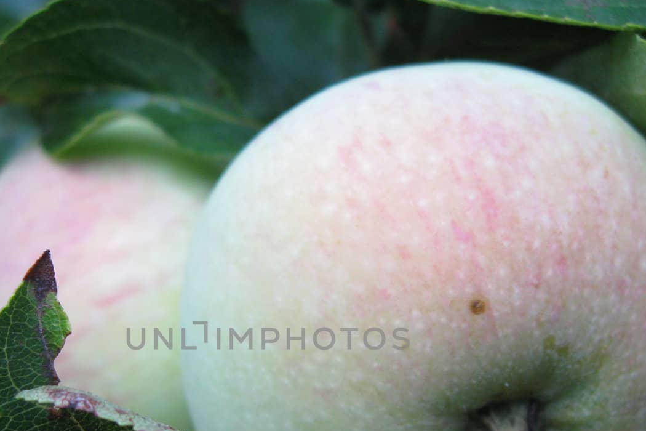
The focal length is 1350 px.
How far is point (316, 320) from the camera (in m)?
0.17
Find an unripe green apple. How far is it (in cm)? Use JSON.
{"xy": [477, 311], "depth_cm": 16.9}
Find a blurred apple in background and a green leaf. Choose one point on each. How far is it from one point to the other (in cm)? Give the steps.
Blurred apple in background: pixel (98, 256), depth ≈ 21.4 cm
Green leaf: pixel (126, 67), depth ≈ 22.0 cm
Difference across the image ≈ 3.1 cm
Depth difference = 22.0 − 21.4 = 0.6 cm
Total distance = √(difference across the image² + depth difference²) = √(3.1² + 0.6²) = 3.2 cm
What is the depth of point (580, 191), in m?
0.17
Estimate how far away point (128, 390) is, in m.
0.21
